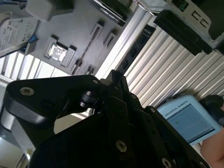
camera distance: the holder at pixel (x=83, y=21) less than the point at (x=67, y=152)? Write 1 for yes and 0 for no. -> 0
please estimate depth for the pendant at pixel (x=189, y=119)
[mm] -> Close to 433 mm.
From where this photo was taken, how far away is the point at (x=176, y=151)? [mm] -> Close to 87 mm.
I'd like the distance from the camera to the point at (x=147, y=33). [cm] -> Roughly 13.1 cm.
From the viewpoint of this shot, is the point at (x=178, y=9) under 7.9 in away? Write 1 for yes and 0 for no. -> 1
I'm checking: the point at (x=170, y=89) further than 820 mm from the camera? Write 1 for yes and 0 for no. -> 0
